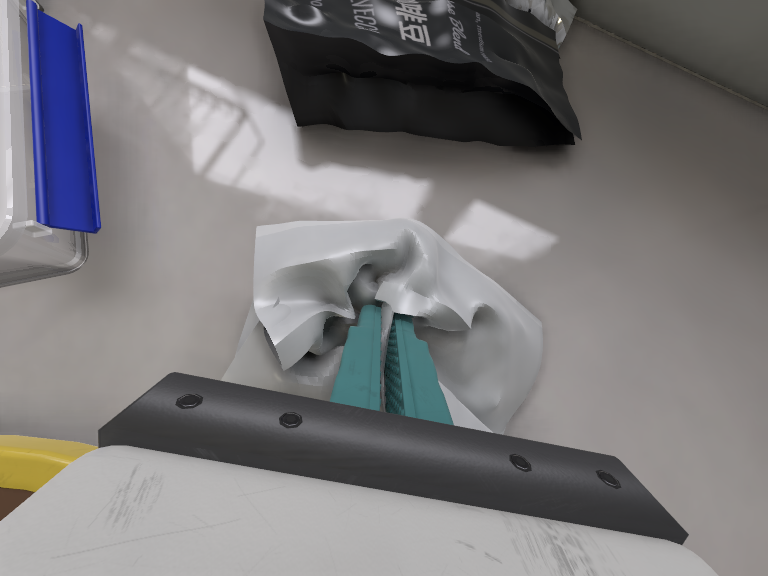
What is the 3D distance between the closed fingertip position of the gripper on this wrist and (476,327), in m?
0.06

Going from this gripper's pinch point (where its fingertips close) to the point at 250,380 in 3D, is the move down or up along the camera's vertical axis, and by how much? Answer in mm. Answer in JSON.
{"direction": "down", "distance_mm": 25}

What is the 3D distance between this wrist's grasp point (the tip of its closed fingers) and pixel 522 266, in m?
0.16

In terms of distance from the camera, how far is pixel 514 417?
24.3 cm

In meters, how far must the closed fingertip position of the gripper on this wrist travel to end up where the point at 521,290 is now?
0.15

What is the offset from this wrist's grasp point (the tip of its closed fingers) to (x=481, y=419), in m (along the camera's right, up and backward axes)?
(0.070, -0.071, -0.034)

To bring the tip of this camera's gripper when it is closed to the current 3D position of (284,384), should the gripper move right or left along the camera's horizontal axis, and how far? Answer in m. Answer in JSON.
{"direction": "left", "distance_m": 0.050}

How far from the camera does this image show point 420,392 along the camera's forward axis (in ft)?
0.34

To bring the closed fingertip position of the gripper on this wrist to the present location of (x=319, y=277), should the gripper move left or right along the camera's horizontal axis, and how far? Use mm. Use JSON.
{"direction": "left", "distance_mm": 34}

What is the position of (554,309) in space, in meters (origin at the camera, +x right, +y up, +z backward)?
(0.151, -0.019, -0.269)

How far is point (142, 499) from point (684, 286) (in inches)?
16.03

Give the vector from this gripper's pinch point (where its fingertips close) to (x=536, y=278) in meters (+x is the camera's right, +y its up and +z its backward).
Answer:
(0.138, 0.032, -0.090)

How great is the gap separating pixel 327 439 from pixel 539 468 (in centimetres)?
4.6

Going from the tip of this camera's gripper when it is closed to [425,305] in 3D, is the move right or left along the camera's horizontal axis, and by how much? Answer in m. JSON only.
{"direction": "right", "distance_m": 0.023}

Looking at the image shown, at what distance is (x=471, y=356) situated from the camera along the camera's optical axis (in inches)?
7.98

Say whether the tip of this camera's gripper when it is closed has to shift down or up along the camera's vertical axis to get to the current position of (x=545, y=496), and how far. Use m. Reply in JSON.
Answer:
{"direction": "down", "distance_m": 0.017}

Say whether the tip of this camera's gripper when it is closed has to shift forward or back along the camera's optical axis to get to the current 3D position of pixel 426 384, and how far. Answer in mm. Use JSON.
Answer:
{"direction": "back", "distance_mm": 75}

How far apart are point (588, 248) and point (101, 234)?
0.42 m

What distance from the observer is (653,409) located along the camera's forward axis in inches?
10.18

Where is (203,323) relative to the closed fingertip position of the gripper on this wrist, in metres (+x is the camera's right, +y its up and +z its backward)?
(-0.137, -0.004, -0.048)
